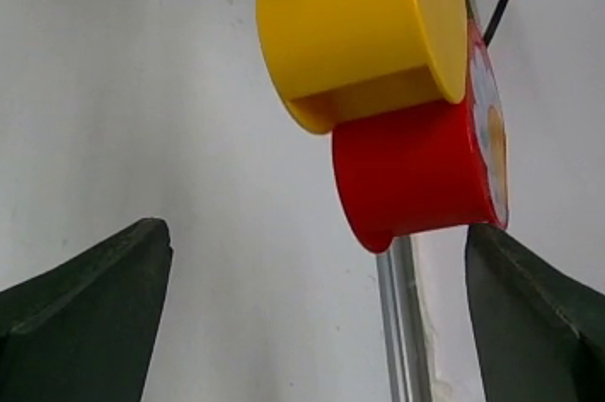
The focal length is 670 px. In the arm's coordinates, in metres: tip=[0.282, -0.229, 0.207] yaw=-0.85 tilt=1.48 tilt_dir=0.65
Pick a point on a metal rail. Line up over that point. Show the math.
Metal rail: at (403, 394)
Going straight down, the gripper lands at: (314, 236)
Gap right in the image ≈ 0.202 m
Gap up in the image ≈ 0.034 m, after correcting for the viewing angle (in raw pixels, the point is below the landing spot)
Image right, in the arm's axes = (cos(yaw), sin(yaw)) = (cos(-0.85), sin(-0.85)) = (0.660, -0.751)
Image up, in the arm's axes = (-sin(yaw), cos(yaw)) = (0.751, 0.660)
Move = gap right × image right + gap up × image up = 0.202 × (0.660, -0.751) + 0.034 × (0.751, 0.660) = (0.159, -0.129) m
New position = tip + move = (0.282, -0.229) + (0.159, -0.129) = (0.441, -0.358) m
Length of the move = √(0.159² + (-0.129)²) = 0.205 m
Lined up already (within 0.02 m)? 0.205 ≥ 0.02, so no
